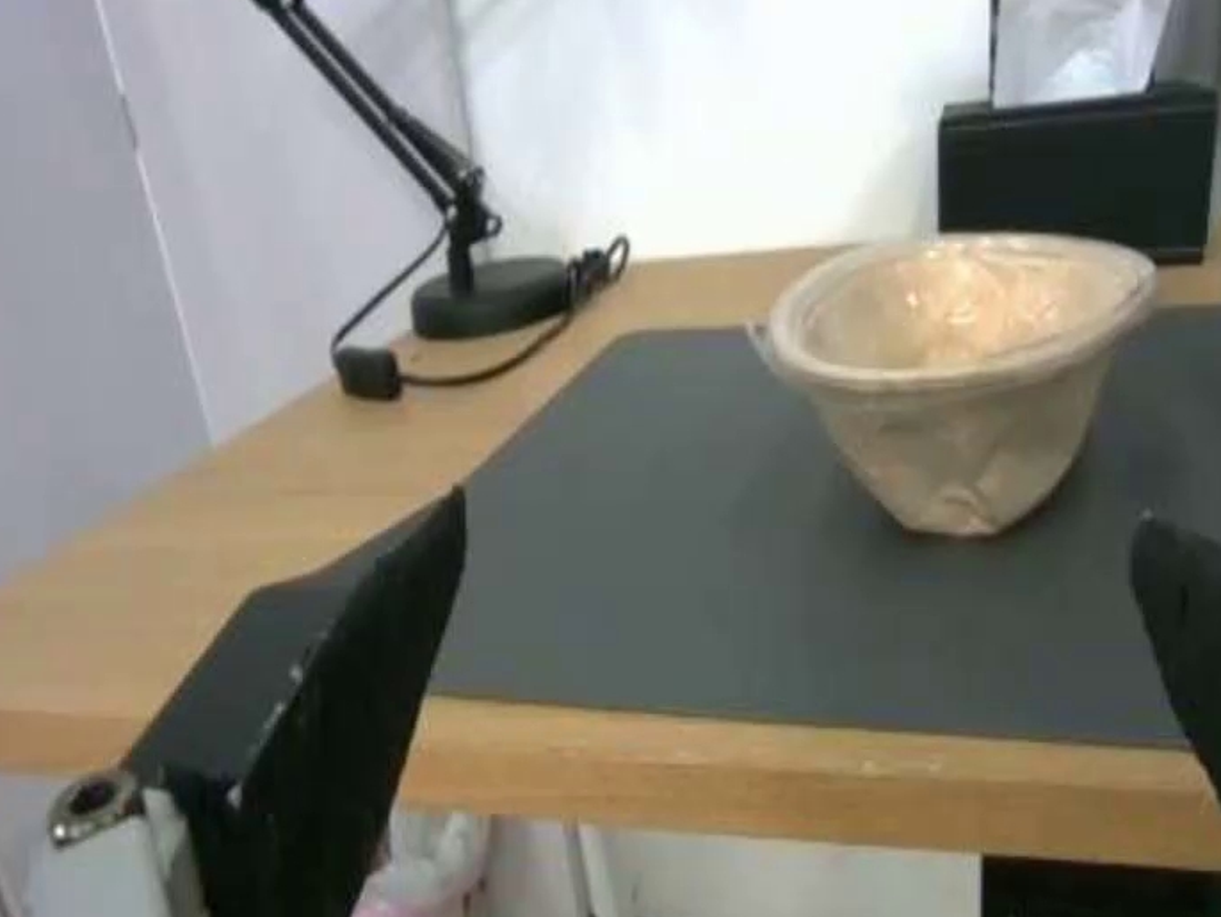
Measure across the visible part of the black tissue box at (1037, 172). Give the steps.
Actual size ≈ 19.4 cm
Endpoints: (938, 172), (1211, 172)
Size in pixels = 1211 - 938 = 273 px
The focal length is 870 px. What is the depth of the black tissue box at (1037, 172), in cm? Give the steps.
Depth = focal length × actual size / size in pixels = 870 × 19.4 / 273 = 61.8 cm
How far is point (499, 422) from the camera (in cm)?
54.8
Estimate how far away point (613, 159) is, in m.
0.87
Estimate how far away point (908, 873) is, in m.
1.12
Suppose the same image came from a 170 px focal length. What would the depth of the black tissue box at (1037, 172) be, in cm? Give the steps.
Depth = focal length × actual size / size in pixels = 170 × 19.4 / 273 = 12.1 cm
